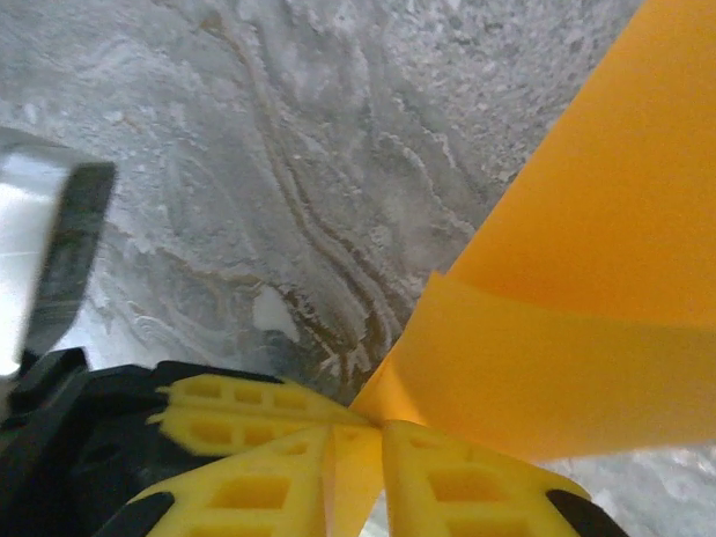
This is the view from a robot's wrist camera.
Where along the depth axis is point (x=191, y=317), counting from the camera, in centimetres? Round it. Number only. 18
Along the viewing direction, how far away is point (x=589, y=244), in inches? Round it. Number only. 3
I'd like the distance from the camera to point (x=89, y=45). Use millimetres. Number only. 177
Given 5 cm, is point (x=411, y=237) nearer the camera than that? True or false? false
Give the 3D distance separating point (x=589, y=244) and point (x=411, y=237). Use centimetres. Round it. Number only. 4
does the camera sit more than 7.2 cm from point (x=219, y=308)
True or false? true
